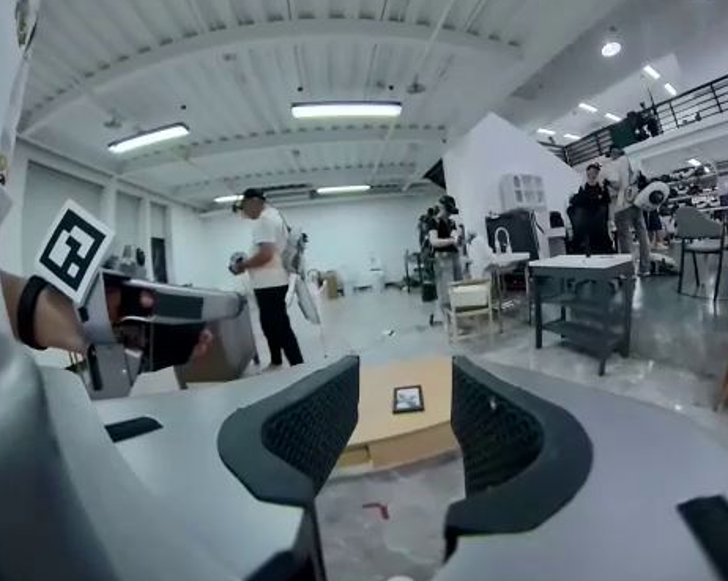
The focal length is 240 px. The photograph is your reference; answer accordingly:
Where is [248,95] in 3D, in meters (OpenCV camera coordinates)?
(-1.363, -2.034, 1.959)

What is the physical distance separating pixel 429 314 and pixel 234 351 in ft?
8.350

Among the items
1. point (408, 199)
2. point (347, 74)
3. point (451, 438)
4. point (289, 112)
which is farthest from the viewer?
point (408, 199)

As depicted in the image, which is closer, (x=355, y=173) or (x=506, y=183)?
(x=506, y=183)

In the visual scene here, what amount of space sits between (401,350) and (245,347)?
147.9 centimetres

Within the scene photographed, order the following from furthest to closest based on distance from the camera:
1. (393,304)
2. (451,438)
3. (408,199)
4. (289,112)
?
(408,199) > (393,304) > (289,112) > (451,438)

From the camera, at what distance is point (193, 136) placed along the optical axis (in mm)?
2536

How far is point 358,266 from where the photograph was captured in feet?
18.451

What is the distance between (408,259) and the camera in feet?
15.400

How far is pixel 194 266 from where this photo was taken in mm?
5130

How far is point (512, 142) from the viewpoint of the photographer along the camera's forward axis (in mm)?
3542

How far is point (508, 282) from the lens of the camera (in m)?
2.689

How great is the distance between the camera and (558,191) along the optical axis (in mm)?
3782

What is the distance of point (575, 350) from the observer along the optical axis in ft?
4.990

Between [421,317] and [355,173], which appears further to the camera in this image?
[355,173]

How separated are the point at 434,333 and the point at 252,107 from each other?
134.62 inches

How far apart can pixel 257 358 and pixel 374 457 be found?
6.860 feet

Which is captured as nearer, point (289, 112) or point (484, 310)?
point (484, 310)

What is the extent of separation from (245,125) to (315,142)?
1006 mm

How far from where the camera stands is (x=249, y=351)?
2.248 meters

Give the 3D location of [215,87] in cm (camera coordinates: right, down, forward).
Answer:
(-163.7, -195.8, 172.0)

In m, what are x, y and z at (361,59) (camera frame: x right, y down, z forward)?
(-0.107, -2.141, 1.587)

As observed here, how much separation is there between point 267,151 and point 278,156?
10.53 inches
